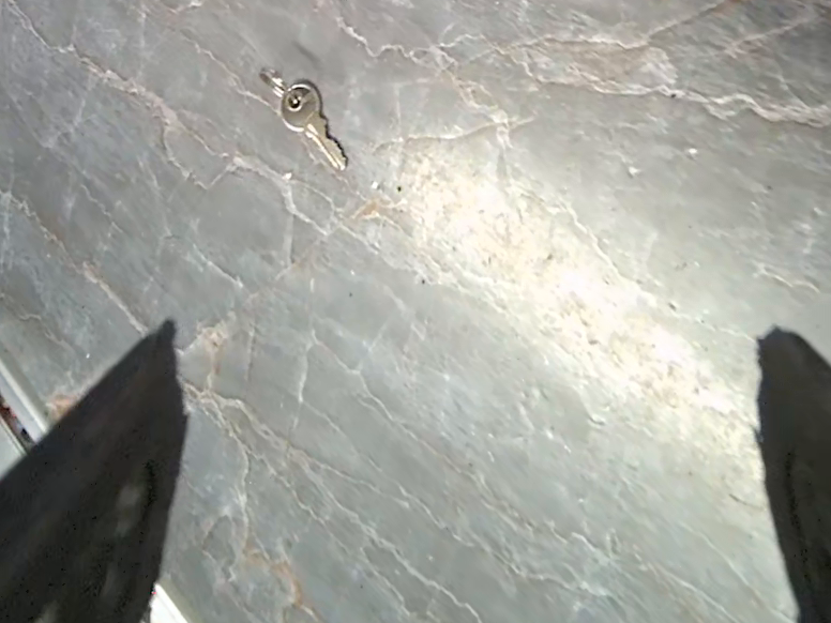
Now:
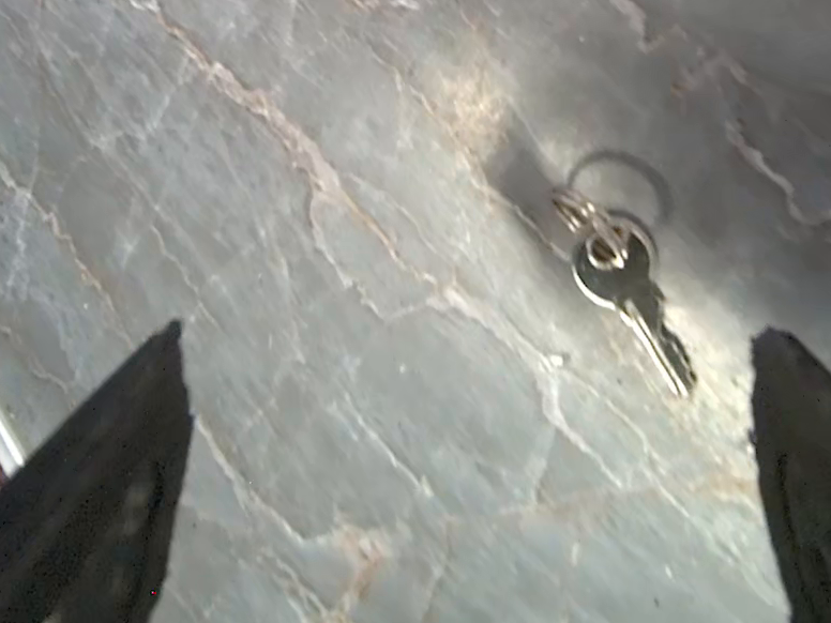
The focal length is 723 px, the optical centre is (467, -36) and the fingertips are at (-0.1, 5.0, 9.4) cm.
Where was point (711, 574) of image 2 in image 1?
[370, 265]
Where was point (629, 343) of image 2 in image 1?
[315, 149]
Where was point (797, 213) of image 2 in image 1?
[370, 52]
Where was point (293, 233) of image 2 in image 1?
[157, 157]
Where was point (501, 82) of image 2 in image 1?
[243, 31]
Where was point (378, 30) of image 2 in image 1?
[184, 23]
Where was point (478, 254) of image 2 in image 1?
[245, 130]
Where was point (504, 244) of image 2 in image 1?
[256, 119]
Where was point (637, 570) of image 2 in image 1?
[339, 279]
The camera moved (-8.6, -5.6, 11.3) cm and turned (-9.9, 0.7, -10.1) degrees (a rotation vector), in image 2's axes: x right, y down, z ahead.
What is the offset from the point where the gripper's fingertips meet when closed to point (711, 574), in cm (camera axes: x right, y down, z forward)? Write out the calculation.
Match in image 1: (370, 265)
Lens distortion: small
Without the rotation = (370, 265) rotated by (9.9, -0.7, 10.1) degrees = (328, 107)
Disparity in y = 107 − 574 = -467 px
Pixels from centre = 107 − (-36) = 143 px
Depth = (focal length × move down − pixels from centre × move ahead) ÷ disparity = (723 × (-5.6) − 143 × 11.3) ÷ (-467) = (-4048.8 − 1615.9) ÷ (-467) = -5664.7 ÷ (-467) = 12.1 cm
Right of the camera ≈ 4.1 cm
Down from the camera ≈ 9.6 cm
From the fingertips = (right, down, depth) − fingertips = (4.1, 9.6, 12.1) − (-0.1, 5.0, 9.4) = (4.2, 4.6, 2.7) cm
Between the fingers? no
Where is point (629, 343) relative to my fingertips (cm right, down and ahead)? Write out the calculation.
Match in image 1: (315, 149)
Lens distortion: small
Without the rotation = (315, 149) rotated by (9.9, -0.7, 10.1) degrees = (291, -8)
Disparity in y = -8 − 343 = -351 px
Pixels from centre = -8 − (-36) = 28 px
Depth = (focal length × move down − pixels from centre × move ahead) ÷ disparity = (723 × (-5.6) − 28 × 11.3) ÷ (-351) = (-4048.8 − 316.4) ÷ (-351) = -4365.2 ÷ (-351) = 12.4 cm
Right of the camera ≈ 2.8 cm
Down from the camera ≈ 6.1 cm
From the fingertips = (right, down, depth) − fingertips = (2.8, 6.1, 12.4) − (-0.1, 5.0, 9.4) = (2.9, 1.1, 3.0) cm
Between the fingers? no
